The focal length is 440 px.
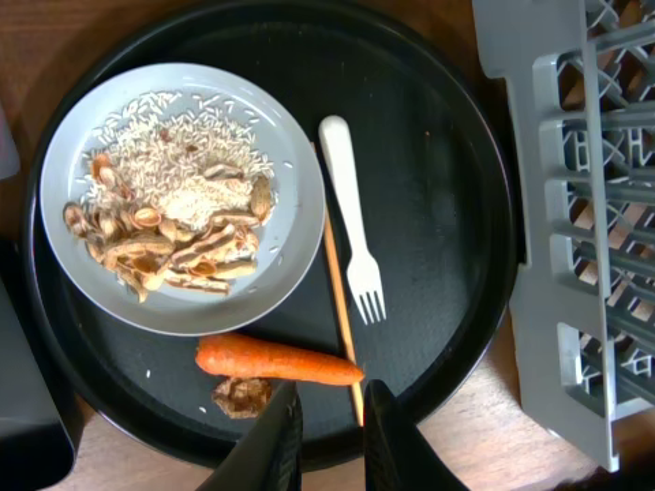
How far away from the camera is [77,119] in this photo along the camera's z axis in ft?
0.928

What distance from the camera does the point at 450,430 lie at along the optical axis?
1.337 ft

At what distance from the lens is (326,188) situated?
1.096 feet

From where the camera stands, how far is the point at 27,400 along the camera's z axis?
332mm

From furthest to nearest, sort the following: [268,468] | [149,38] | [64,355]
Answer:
1. [64,355]
2. [149,38]
3. [268,468]

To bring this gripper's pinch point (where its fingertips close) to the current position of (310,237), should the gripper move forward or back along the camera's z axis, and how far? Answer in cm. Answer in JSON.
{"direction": "forward", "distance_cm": 23.2}

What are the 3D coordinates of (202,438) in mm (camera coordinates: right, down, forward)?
(-100, 155, 357)

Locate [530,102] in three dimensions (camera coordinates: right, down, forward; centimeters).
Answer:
(13.9, -9.8, 29.9)

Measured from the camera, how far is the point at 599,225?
27.0 centimetres

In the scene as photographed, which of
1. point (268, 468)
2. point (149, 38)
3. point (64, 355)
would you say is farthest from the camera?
point (64, 355)

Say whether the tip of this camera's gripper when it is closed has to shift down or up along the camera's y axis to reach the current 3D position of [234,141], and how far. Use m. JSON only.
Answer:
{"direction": "up", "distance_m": 0.107}

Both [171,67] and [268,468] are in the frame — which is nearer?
[268,468]

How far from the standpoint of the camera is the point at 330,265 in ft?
1.135

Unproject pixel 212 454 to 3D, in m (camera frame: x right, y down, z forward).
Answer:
(-0.092, 0.167, 0.354)

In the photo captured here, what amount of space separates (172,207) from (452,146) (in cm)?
21.3

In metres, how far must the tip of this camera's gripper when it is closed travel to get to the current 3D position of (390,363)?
0.295

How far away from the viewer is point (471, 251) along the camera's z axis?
1.207 feet

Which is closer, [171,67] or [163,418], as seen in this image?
[171,67]

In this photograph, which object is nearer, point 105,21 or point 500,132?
point 105,21

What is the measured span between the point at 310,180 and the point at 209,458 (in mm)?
232

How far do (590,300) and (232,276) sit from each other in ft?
0.819

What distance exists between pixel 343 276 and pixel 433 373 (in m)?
0.123

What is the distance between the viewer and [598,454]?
324 millimetres

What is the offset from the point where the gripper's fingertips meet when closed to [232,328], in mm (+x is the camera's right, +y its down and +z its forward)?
(-71, 27, 232)

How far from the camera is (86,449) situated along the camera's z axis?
0.350 meters

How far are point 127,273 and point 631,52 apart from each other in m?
0.421

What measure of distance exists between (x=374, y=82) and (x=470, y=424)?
31.6cm
